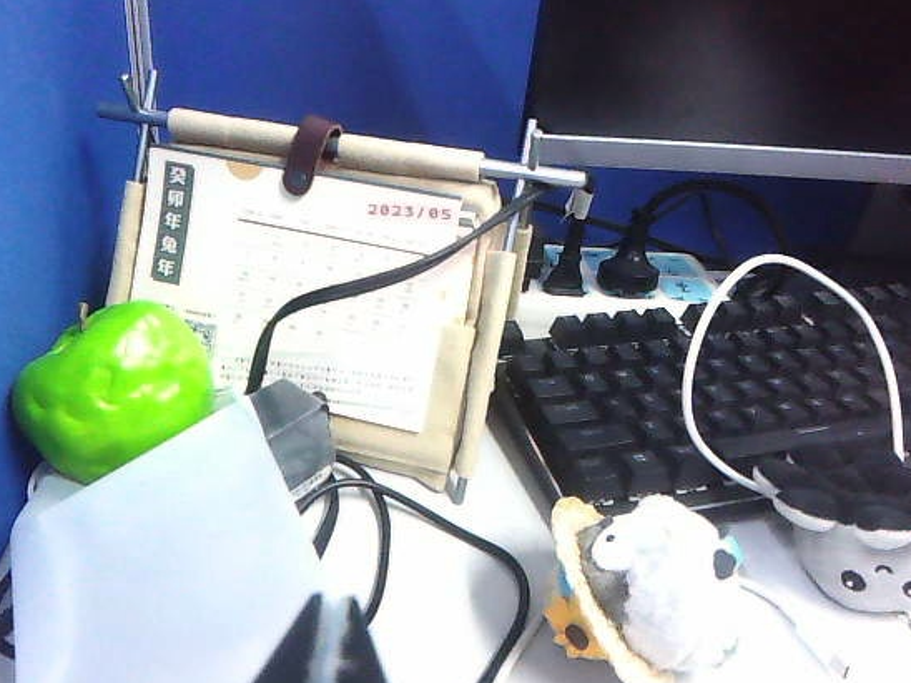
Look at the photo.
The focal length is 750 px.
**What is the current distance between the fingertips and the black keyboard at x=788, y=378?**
Distance is 38.4 centimeters.

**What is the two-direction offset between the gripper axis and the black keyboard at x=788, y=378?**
It's 21.4 centimeters to the right and 15.4 centimeters down.

